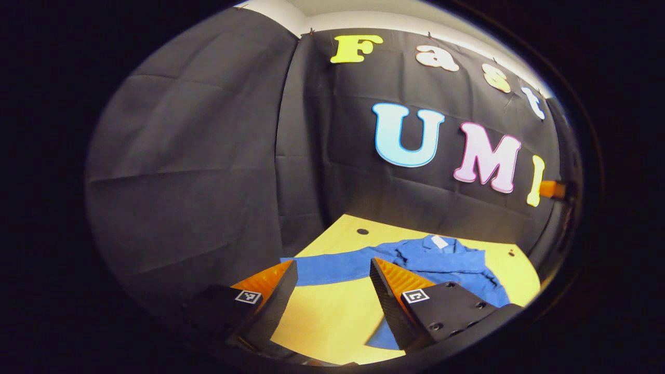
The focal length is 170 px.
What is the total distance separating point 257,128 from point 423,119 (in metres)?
0.737

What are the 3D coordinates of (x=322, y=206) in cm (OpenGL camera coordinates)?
(-5.2, -8.5, -86.3)

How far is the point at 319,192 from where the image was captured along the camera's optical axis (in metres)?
0.860

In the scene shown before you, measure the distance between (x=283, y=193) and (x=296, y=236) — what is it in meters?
0.304

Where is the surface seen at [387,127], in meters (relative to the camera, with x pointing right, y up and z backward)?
(0.245, 0.326, -0.651)

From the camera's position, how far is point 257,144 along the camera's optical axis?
659 millimetres

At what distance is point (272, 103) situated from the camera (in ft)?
2.167

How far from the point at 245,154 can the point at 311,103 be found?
431mm

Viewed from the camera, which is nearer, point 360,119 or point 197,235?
point 197,235

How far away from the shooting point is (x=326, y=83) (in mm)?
672

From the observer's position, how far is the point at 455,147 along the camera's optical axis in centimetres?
57.6

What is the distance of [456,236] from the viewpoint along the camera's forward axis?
0.634 meters

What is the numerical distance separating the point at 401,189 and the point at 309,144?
1.645 feet

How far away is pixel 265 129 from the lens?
2.204ft

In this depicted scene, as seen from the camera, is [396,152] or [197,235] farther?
[396,152]

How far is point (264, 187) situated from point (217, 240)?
352mm

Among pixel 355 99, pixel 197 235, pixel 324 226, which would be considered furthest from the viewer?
pixel 324 226

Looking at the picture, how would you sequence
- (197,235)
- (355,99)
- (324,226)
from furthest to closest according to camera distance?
(324,226) > (355,99) > (197,235)

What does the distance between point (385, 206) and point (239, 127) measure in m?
0.765

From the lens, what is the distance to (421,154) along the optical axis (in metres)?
0.636

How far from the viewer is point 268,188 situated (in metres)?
0.761

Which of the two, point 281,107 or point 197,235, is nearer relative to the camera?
point 197,235

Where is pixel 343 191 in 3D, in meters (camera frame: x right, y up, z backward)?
(0.053, 0.004, -0.801)
